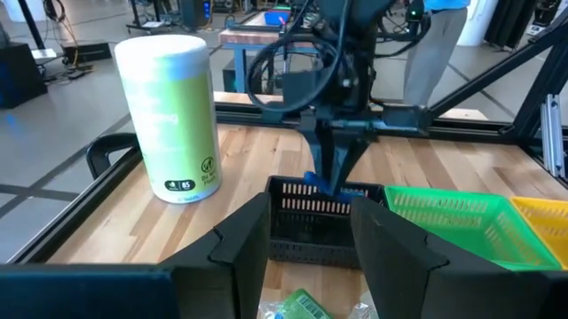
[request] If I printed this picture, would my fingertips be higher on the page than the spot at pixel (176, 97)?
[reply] No.
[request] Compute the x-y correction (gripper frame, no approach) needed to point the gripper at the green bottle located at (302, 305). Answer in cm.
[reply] It's 0.5 cm right and 16.5 cm down in the gripper's frame.
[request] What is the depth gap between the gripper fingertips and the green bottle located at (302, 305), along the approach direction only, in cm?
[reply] 11.2 cm from the fingertips.
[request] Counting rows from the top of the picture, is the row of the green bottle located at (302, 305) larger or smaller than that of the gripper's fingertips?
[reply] The row number is larger for the green bottle located at (302, 305).
